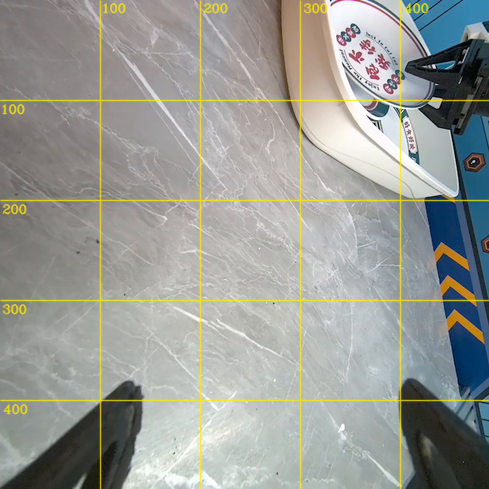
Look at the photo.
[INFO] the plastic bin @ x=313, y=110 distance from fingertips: 31.5 centimeters.
